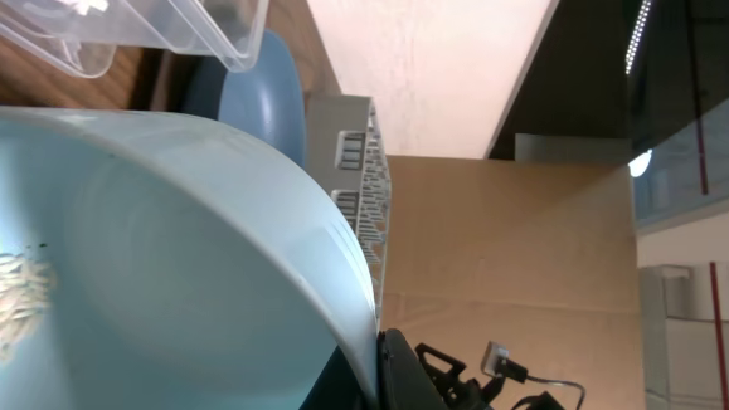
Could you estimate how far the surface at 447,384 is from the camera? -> 0.523 meters
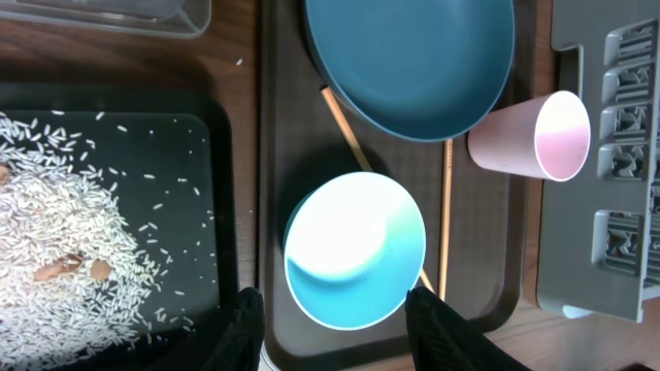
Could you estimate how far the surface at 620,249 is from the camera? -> 0.343 meters
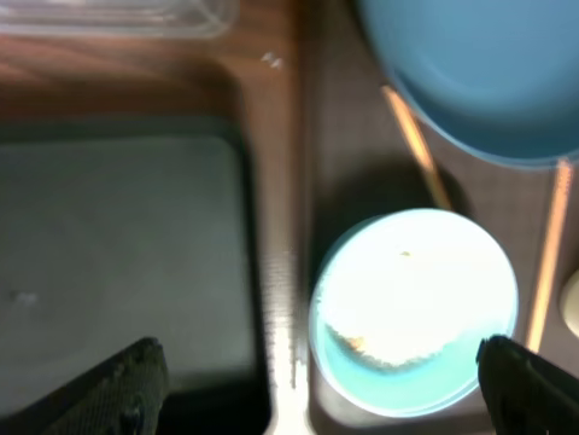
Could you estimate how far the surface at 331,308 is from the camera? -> 0.250 meters
